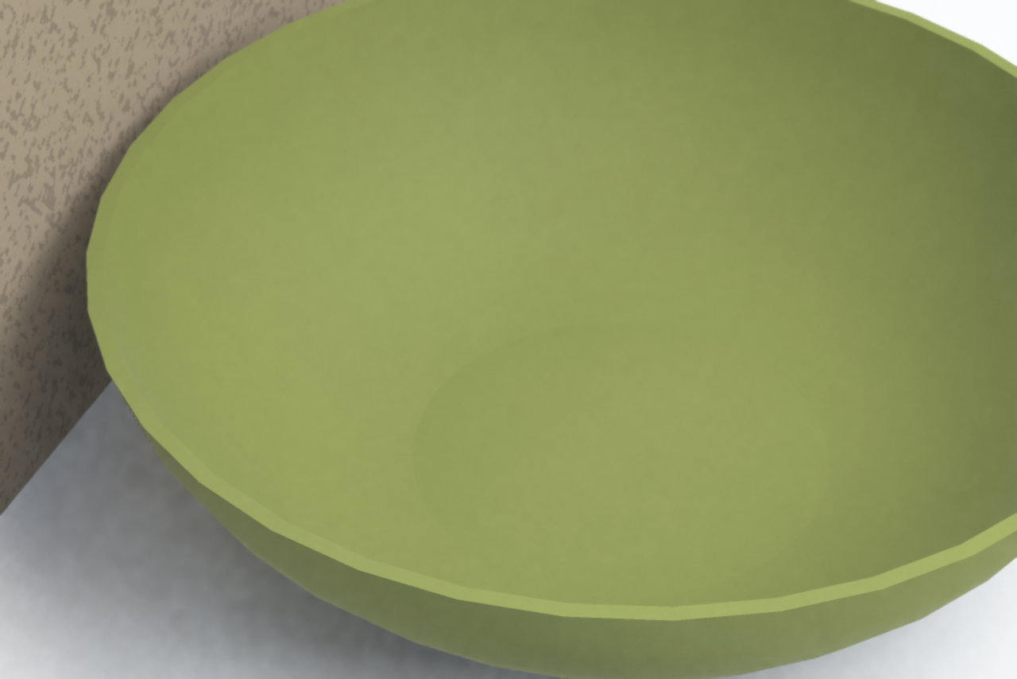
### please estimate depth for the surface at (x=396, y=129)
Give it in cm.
Around 59.6 cm

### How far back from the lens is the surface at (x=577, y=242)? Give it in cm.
Around 60.1 cm

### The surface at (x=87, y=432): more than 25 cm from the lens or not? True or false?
True

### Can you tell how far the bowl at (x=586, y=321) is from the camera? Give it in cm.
Around 58.9 cm

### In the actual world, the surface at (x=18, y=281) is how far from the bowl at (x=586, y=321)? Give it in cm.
Around 11.8 cm

